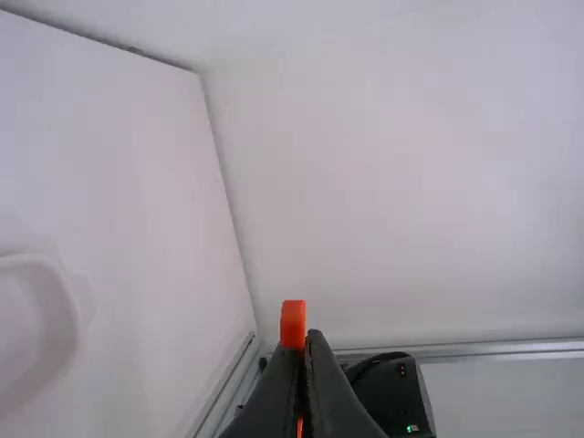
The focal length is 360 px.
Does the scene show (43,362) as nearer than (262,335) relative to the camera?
Yes

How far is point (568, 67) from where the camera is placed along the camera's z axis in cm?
72.8

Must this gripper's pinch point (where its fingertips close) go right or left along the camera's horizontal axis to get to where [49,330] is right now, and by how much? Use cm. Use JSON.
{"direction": "left", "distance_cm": 28.0}

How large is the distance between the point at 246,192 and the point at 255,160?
89 mm

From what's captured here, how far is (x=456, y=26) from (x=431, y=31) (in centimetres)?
5.2

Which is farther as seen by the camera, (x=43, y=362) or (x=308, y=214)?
(x=308, y=214)

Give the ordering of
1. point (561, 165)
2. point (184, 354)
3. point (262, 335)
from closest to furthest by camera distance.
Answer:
1. point (184, 354)
2. point (561, 165)
3. point (262, 335)

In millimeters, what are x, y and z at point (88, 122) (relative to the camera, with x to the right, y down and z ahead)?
(-302, -143, 506)

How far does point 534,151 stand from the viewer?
0.779m

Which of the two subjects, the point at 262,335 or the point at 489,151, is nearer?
the point at 489,151

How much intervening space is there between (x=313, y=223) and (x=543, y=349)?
62.3 centimetres

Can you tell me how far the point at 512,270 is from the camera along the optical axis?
848 mm

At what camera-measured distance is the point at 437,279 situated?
0.892 metres

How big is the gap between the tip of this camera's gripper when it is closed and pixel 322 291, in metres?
0.878

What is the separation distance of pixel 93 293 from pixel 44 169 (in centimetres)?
16.9

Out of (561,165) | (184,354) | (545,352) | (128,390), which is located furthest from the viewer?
(545,352)

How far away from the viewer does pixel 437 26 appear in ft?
2.486

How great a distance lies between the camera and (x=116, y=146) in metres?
0.554

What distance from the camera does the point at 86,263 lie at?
468 mm

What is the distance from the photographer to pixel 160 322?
601 millimetres

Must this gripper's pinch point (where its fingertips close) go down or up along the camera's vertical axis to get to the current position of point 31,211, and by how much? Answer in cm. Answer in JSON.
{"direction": "up", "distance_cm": 4.7}

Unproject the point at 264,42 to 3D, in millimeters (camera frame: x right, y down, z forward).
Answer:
(-78, -394, 775)

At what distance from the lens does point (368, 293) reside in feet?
3.069

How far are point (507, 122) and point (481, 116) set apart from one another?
0.058 m

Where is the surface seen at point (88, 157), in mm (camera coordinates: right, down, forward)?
(-298, -92, 499)

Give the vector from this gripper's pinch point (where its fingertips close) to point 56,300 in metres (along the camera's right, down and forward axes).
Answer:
(-0.271, 0.052, 0.296)

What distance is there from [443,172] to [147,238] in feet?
2.135
